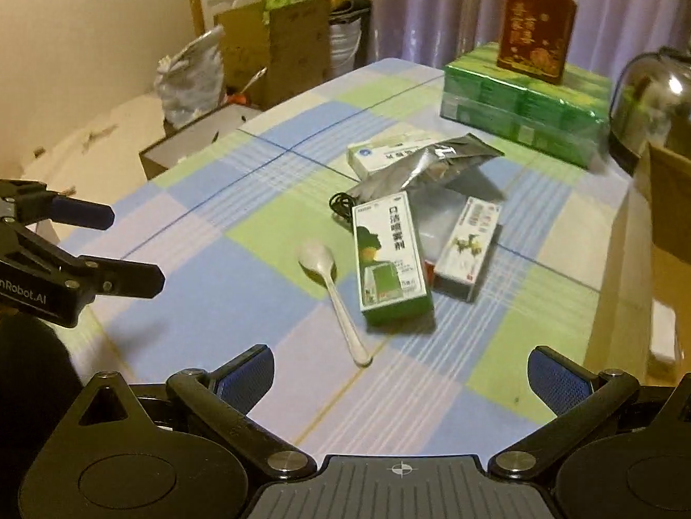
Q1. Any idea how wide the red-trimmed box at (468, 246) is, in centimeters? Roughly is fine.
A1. 4 centimeters wide.

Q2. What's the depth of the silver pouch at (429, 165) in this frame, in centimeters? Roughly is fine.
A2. 41 centimeters, roughly.

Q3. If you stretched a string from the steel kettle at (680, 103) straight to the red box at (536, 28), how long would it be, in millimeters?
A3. It's about 255 millimeters.

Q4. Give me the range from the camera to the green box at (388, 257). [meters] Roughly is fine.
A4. Close to 0.33 meters.

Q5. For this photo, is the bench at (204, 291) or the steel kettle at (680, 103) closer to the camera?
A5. The closer one is the bench.

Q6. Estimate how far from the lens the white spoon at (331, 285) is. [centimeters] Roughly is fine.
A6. Somewhere near 36 centimeters.

